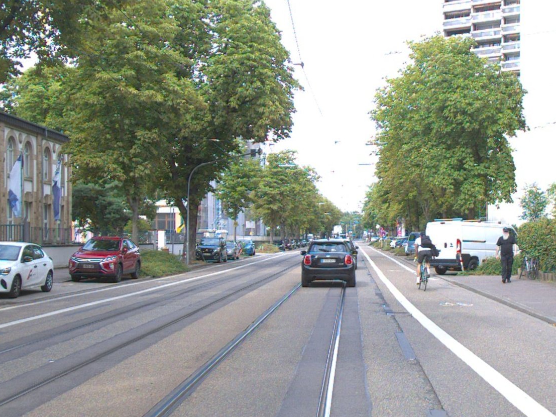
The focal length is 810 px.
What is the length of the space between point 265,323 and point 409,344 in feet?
12.3

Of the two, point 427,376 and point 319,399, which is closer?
point 319,399

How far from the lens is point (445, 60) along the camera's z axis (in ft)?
147

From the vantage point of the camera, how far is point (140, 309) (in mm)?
17908

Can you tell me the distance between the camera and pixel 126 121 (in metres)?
34.8

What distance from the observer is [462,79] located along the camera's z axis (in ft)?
146

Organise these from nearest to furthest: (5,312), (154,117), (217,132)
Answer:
(5,312), (154,117), (217,132)

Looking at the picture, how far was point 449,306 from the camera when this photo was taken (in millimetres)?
18304

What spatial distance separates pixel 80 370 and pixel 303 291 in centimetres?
1371

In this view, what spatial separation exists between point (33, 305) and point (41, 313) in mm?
3008

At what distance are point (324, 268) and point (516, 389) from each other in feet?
53.4

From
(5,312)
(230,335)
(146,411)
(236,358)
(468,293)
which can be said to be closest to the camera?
(146,411)

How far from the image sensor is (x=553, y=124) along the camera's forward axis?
190ft

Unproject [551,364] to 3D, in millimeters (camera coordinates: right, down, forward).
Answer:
(3310, 1803, 9597)

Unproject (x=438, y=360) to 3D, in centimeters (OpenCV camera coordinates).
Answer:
(200, 182, 1000)

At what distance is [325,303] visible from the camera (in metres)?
18.9

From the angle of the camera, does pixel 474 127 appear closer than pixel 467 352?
No

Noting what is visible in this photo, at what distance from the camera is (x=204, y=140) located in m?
48.3

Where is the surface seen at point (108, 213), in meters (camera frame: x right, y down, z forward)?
(-12.84, 0.37, 62.79)

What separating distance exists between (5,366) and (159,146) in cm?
2884

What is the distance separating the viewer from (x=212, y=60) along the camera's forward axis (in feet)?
141

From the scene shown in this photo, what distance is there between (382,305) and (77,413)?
39.4 ft

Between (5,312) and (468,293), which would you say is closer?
(5,312)
